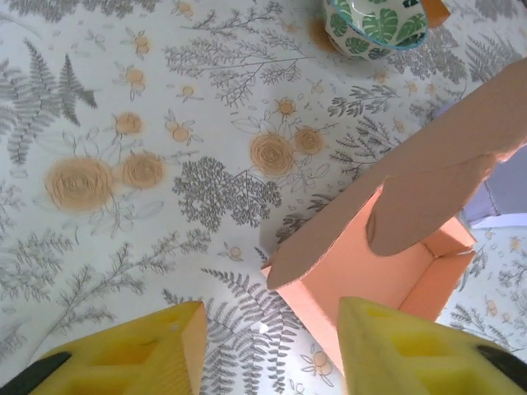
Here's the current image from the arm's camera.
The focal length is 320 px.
Measured at the fingertips, my distance to the leaf-patterned bowl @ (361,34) is 11.2 inches.
